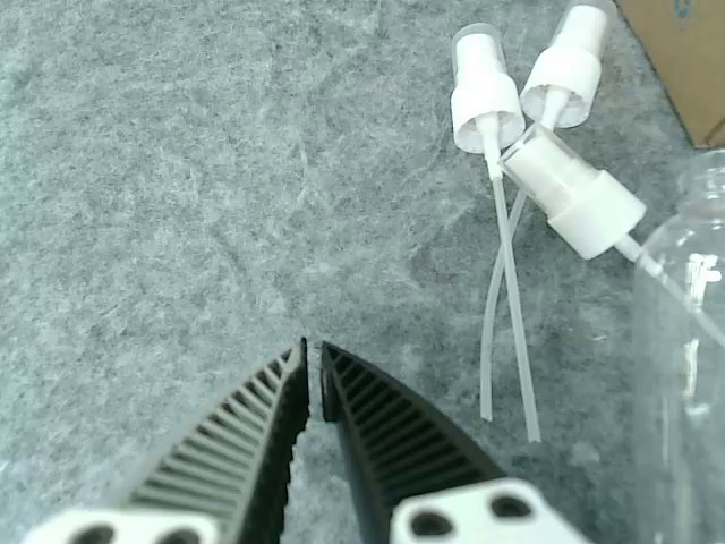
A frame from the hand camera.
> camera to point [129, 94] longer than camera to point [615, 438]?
Yes
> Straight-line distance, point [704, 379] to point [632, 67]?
4.3 inches
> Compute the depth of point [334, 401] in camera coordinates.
4.7 inches
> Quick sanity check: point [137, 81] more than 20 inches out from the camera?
No
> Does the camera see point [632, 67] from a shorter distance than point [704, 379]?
No
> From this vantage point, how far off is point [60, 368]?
7.2 inches
